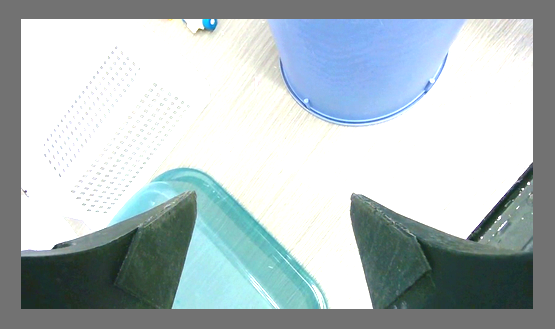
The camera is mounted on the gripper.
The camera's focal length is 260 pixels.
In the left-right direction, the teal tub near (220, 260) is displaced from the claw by seven centimetres to the left.
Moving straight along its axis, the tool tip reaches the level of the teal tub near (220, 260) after four centimetres.
